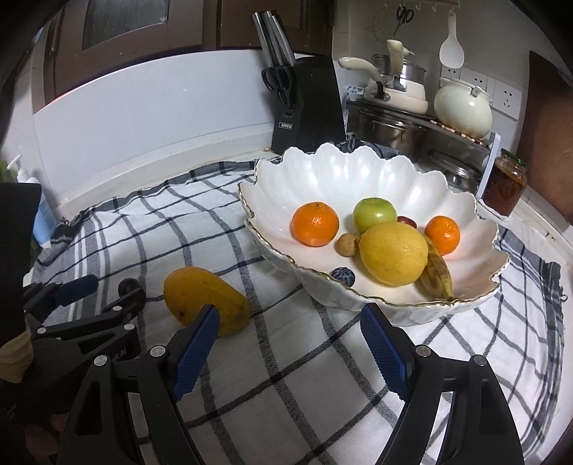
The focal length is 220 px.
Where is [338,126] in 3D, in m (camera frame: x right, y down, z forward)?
(0.110, -0.272, 0.444)

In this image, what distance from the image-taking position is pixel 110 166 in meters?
0.303

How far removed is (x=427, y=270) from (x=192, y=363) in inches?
7.40

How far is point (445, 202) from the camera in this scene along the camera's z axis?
248mm

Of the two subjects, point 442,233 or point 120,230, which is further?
point 120,230

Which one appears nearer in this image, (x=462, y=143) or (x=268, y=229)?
(x=268, y=229)

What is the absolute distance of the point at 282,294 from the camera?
0.191 m

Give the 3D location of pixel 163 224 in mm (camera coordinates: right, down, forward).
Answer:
(-170, -30, 263)

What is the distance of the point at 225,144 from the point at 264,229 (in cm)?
33.9

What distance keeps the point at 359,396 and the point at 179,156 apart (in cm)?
46.8

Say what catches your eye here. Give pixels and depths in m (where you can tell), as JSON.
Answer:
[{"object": "black knife block", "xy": [304, 107], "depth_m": 0.366}, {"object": "kettle", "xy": [462, 107]}, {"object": "yellow mango", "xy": [204, 297], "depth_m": 0.149}, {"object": "green apple", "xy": [372, 213], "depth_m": 0.205}, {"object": "lemon", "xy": [392, 252], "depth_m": 0.162}, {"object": "jar", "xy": [505, 184]}]

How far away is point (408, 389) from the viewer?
0.190ft

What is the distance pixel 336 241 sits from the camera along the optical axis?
231 mm

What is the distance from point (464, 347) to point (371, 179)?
259 millimetres

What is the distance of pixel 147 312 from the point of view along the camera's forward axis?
16.8cm

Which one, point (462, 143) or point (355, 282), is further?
point (462, 143)

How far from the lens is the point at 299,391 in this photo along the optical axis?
0.422 feet

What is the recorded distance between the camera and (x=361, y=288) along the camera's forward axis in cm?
18.5
